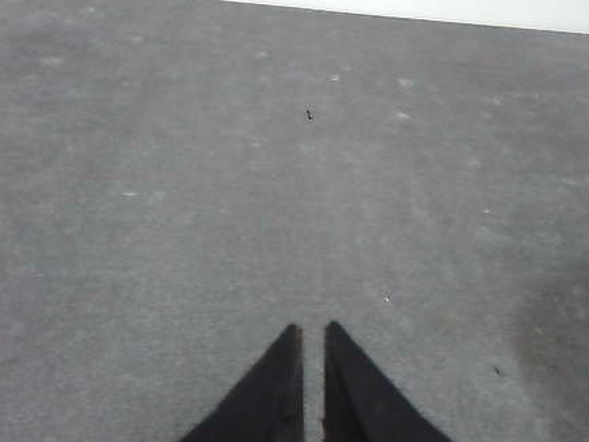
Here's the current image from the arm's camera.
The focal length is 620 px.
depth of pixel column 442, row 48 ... 25.6 in
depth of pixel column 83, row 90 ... 19.2 in
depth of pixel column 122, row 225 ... 13.8 in
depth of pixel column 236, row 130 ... 18.0 in
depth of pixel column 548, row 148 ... 18.9 in
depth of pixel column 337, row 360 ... 4.1 in
